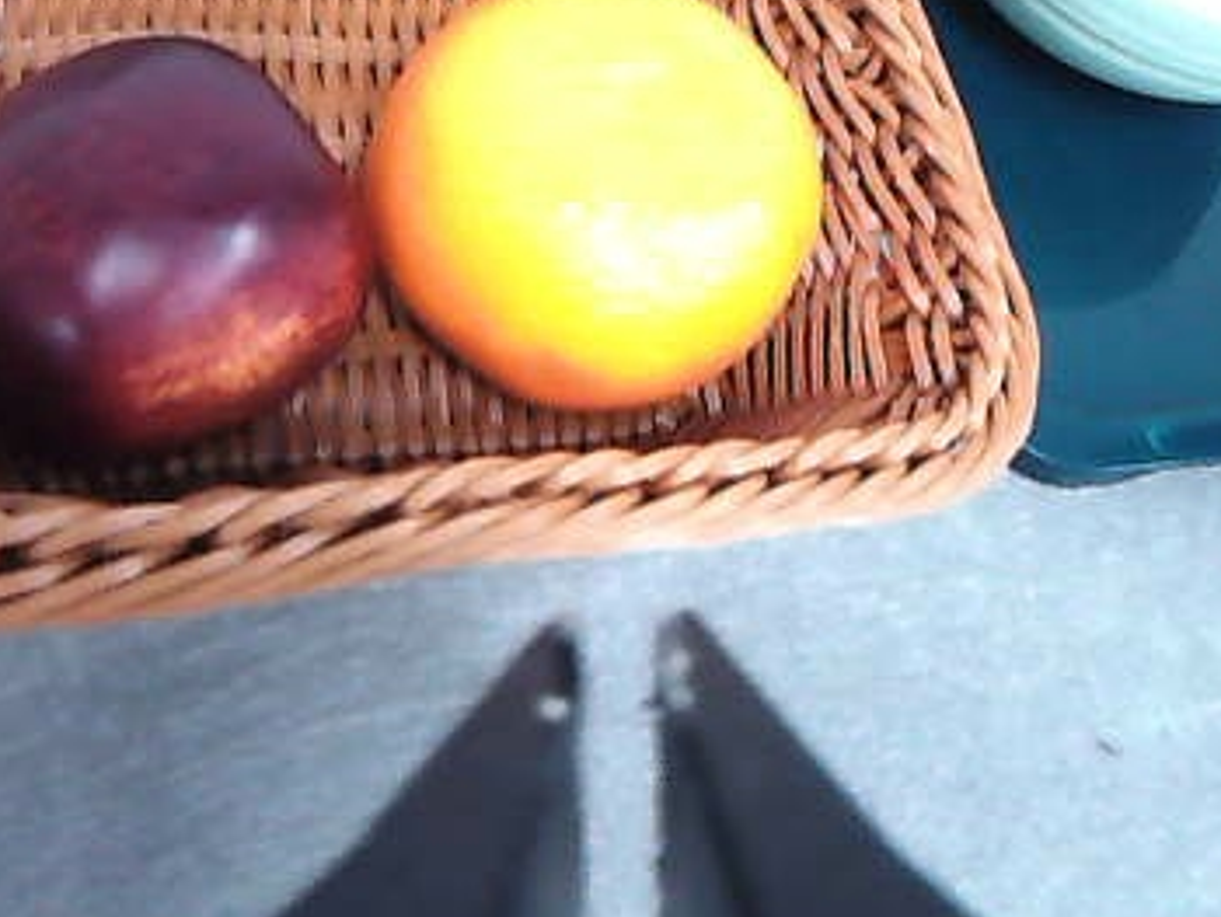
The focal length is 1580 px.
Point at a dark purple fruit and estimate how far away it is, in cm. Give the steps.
Location: (130, 252)
Edge pixels: (4, 98), (251, 413)
Span in the image = √((251 - 4)² + (413 - 98)²) = 400 px
Actual span ≈ 5.7 cm
Distance = focal length × actual span / span in the image = 1580 × 5.7 / 400 = 22.5 cm
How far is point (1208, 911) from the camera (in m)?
0.292
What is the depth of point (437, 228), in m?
0.248
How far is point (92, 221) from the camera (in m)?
0.217
